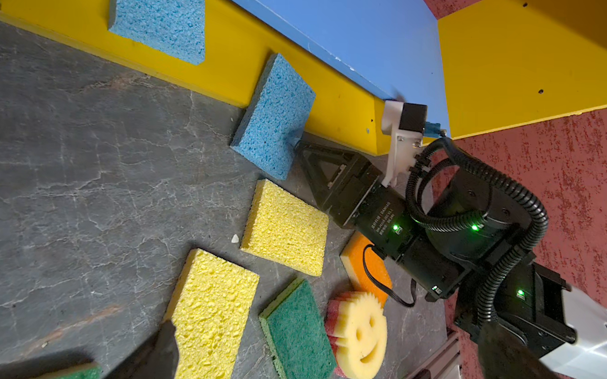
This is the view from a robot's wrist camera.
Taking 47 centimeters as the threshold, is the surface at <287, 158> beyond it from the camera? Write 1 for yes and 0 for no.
0
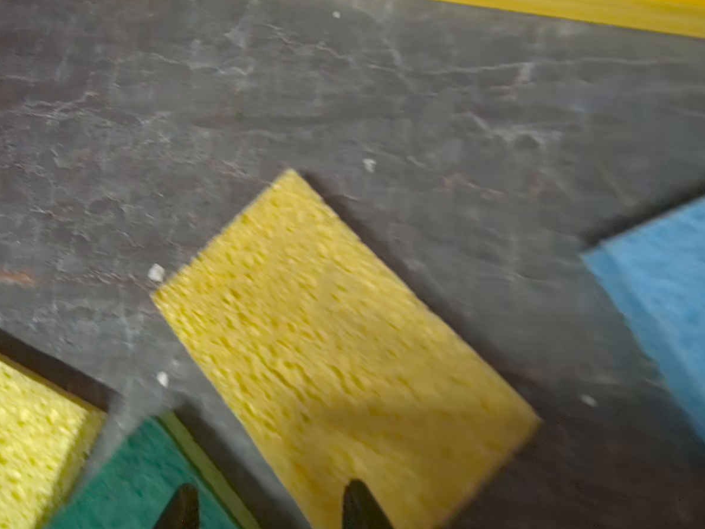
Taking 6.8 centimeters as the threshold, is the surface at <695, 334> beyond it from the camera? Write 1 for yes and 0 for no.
1
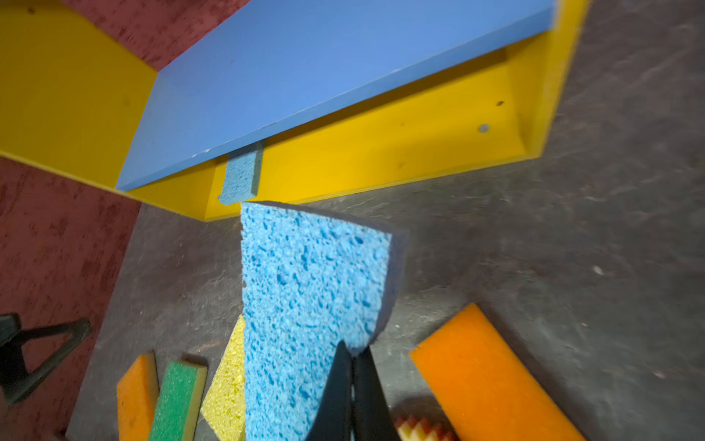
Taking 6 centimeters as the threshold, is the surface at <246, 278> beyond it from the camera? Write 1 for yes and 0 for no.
1
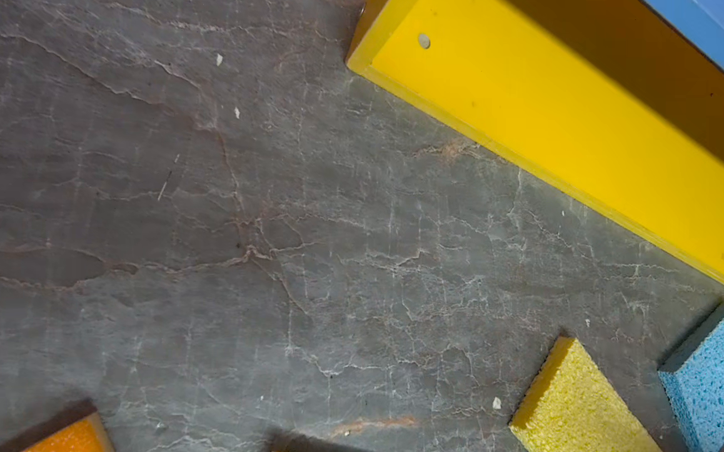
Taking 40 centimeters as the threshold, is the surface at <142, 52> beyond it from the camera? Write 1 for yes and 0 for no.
0
